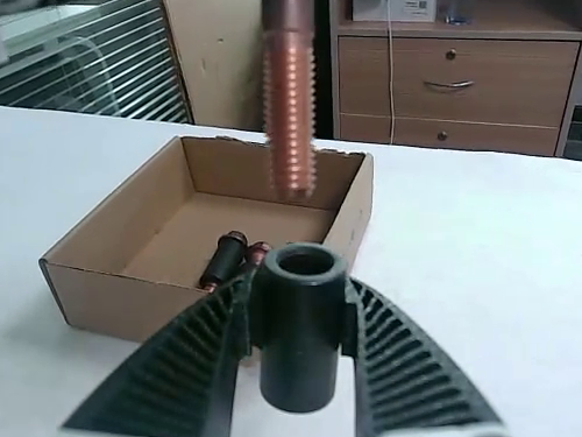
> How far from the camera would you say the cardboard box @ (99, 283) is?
28.1 centimetres
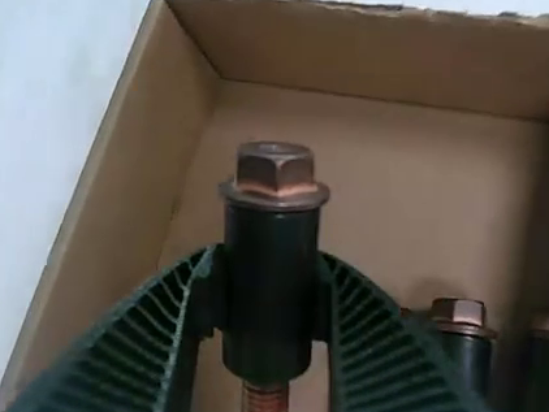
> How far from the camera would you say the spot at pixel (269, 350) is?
12.9 centimetres
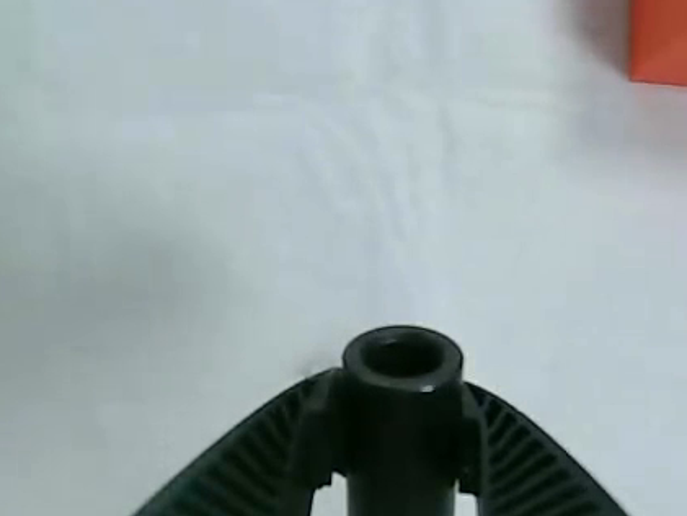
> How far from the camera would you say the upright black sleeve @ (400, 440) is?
12.3 centimetres
